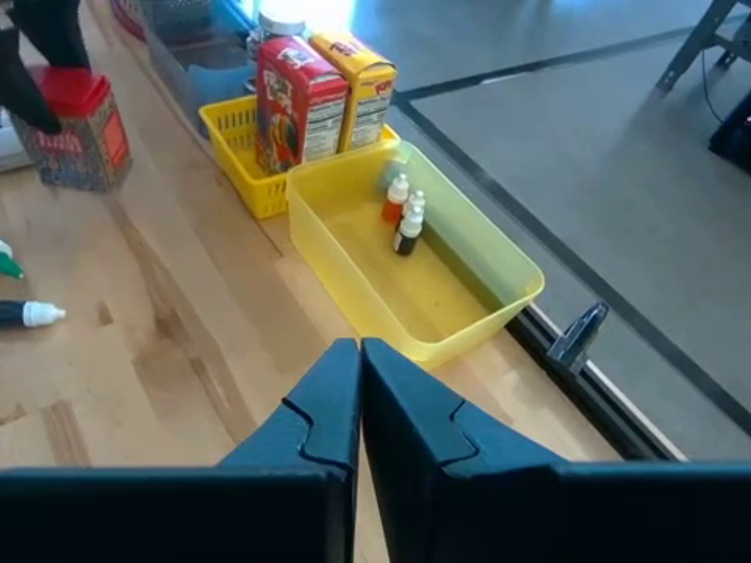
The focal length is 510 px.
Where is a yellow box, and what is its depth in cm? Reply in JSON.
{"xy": [363, 68], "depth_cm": 39.4}
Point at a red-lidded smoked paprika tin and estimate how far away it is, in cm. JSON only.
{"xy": [82, 158], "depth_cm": 37.1}
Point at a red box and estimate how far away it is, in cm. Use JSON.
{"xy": [301, 85], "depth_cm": 38.1}
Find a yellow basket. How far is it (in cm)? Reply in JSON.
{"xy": [227, 116], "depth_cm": 46.5}
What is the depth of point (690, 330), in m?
1.551
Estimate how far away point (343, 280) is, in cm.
37.7
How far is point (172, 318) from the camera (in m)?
0.379
